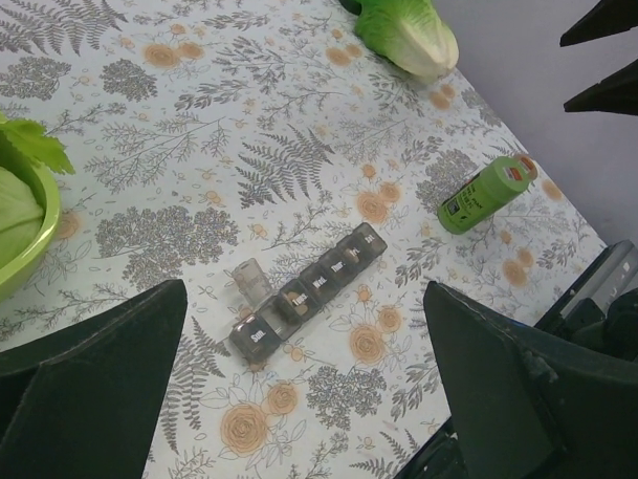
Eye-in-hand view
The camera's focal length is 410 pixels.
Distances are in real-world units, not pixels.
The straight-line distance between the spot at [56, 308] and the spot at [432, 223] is 0.425m.
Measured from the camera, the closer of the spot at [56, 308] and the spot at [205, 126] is the spot at [56, 308].
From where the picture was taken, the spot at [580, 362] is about 0.078m away.
